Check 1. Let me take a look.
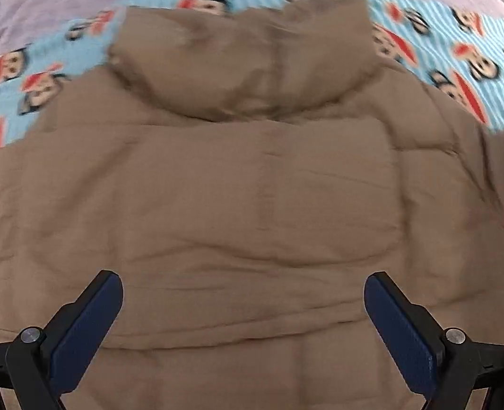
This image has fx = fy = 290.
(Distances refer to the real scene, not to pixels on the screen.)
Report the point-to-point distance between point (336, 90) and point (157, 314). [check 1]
8.2 in
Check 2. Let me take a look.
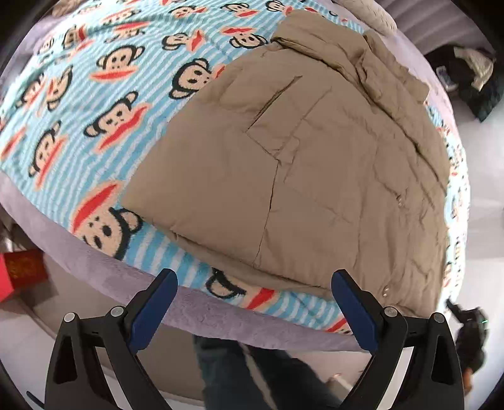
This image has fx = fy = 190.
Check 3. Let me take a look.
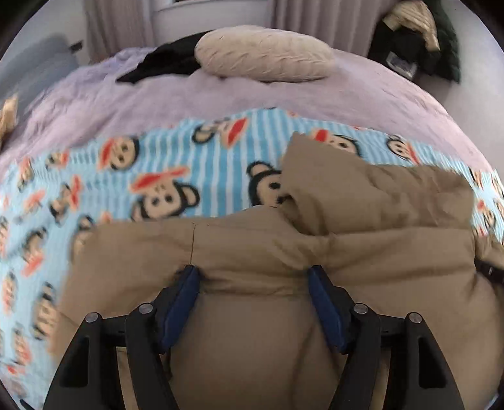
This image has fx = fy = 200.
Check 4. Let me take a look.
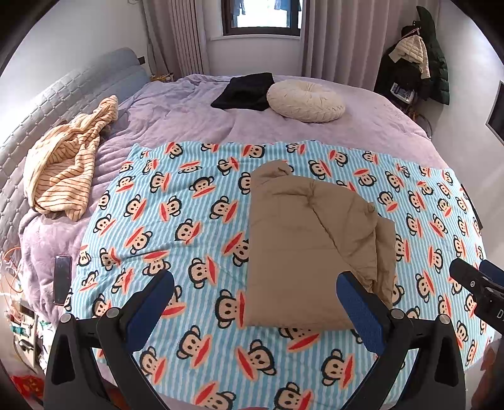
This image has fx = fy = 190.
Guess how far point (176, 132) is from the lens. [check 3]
9.2 in
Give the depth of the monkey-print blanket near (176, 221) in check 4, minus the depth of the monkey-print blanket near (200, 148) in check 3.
10.5 in
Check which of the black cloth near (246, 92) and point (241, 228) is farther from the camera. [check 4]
the black cloth near (246, 92)
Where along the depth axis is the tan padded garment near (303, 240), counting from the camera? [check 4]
13.1 in
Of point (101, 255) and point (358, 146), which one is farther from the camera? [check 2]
point (358, 146)
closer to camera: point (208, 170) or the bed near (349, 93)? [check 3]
point (208, 170)
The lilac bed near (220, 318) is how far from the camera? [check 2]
6.7 in
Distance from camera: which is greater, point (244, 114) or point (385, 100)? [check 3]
point (385, 100)
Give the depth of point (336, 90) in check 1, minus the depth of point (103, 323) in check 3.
6.2 in
